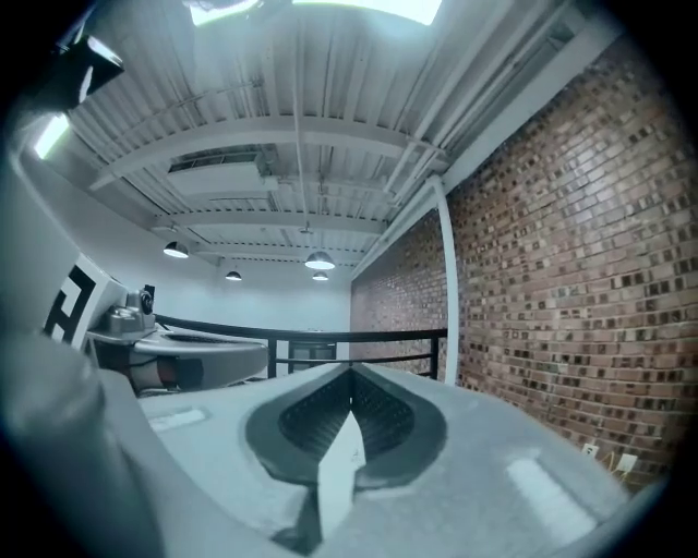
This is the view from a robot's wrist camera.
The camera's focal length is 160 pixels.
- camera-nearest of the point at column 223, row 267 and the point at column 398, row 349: point at column 398, row 349
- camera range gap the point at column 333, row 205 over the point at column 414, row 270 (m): 0.64
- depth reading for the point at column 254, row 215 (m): 2.77
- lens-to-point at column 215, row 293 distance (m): 4.75
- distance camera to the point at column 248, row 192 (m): 1.93
